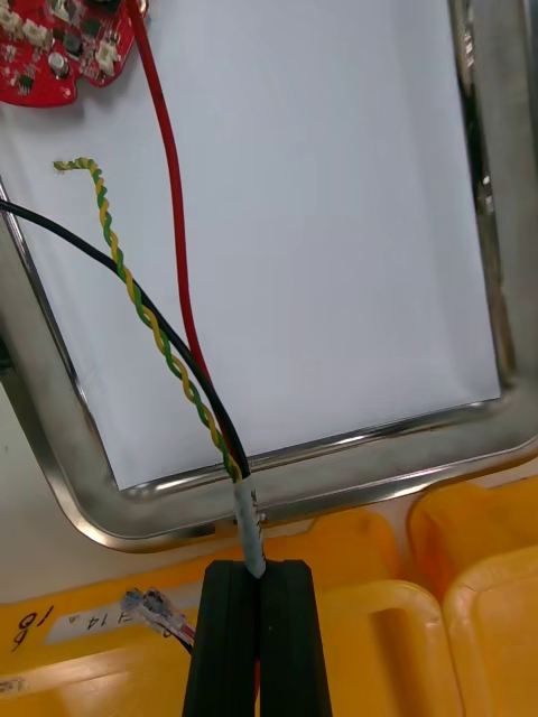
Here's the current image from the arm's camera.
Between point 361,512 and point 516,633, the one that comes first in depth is point 516,633.
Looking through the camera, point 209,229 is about 8.3 inches away.
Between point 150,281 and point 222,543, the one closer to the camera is point 150,281.
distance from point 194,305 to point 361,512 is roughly 5.9 inches
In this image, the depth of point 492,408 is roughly 9.0 inches.
